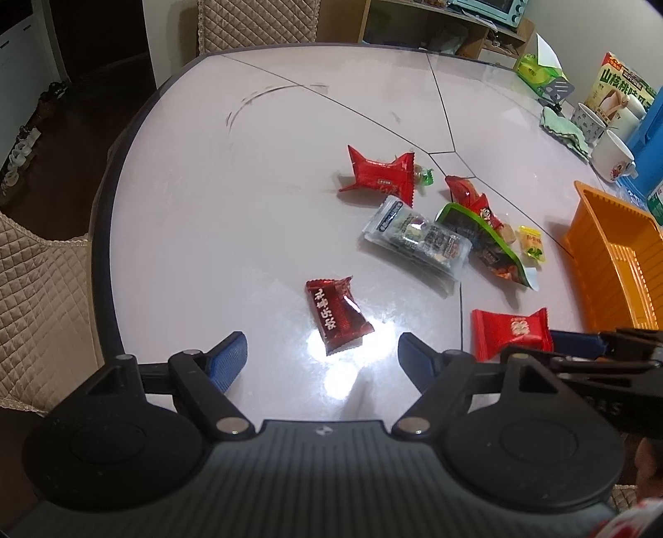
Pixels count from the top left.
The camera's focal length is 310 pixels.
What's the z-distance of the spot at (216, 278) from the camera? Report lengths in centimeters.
22.1 centimeters
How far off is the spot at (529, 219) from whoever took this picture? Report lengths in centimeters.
30.4 centimeters
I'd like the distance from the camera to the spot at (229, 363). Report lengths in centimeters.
11.8 centimeters
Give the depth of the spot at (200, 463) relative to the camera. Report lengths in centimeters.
4.7 centimeters
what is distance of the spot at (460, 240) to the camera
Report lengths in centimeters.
23.7 centimeters
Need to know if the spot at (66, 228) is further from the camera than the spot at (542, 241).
yes
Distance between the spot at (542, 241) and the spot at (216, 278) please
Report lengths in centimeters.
33.6 centimeters
